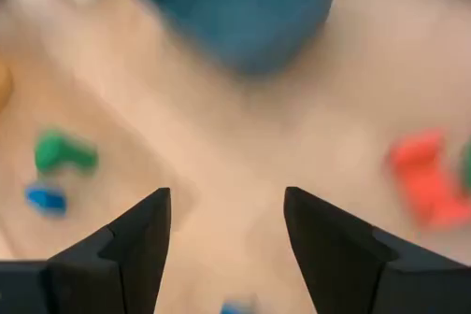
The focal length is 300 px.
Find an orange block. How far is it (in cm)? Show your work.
Position in the image: (444, 209)
Edge pixels: (406, 139), (457, 224)
Apparent size = √((457 - 406)² + (224 - 139)²) = 99 px
Real size ≈ 6.9 cm
Distance = focal length · real size / apparent size = 300 · 6.9 / 99 = 20.9 cm
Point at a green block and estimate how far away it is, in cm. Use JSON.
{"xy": [60, 150], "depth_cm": 30.0}
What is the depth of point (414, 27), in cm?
26.1
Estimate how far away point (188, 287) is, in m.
0.259
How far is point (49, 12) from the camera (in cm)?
44.2
